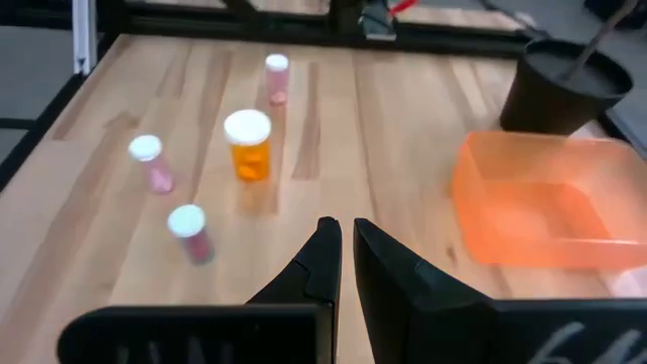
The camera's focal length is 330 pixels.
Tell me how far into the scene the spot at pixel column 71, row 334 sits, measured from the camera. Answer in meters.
0.03 meters

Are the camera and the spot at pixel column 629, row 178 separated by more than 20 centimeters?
yes

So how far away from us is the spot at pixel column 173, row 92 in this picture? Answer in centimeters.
44 centimeters

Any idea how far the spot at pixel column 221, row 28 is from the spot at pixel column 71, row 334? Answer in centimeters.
56 centimeters

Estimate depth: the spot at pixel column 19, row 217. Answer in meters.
0.30 meters

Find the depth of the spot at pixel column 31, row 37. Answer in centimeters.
49 centimeters

